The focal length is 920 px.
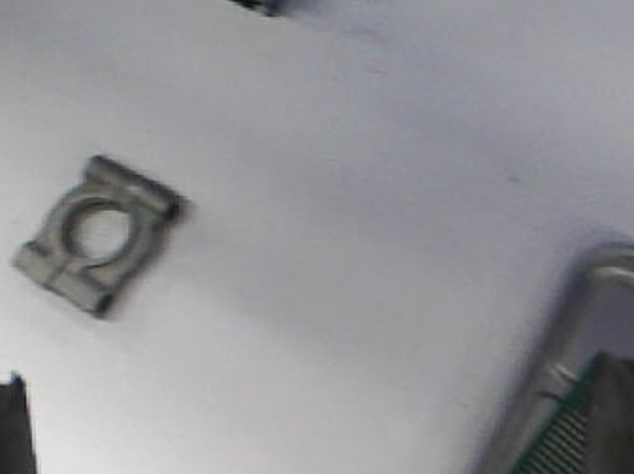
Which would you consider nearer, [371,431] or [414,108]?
[371,431]

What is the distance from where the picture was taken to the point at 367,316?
0.975 ft

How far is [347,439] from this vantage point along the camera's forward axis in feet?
0.94

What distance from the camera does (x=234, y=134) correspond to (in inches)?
12.82

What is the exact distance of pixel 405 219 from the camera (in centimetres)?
30.5

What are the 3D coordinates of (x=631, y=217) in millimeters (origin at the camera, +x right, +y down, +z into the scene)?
(98, -6, 290)

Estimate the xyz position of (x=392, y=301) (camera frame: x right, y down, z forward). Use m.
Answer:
(0.024, 0.021, 0.297)

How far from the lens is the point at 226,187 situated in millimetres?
319

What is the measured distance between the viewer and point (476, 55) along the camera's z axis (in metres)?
0.32

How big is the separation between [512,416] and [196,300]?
0.11 metres

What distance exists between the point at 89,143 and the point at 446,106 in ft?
0.42

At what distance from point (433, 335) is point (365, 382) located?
0.03 m

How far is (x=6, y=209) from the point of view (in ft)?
1.08

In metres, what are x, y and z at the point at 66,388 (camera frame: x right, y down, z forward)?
(-0.082, 0.049, 0.304)

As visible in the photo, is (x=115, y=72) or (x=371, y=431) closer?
(x=371, y=431)

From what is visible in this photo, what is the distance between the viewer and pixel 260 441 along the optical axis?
11.41 inches

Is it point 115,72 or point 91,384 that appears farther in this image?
point 115,72

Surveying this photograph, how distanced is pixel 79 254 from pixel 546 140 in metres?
0.16

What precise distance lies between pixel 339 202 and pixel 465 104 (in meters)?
0.06

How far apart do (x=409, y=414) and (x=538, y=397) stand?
39mm

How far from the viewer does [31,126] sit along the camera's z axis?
33.9 cm
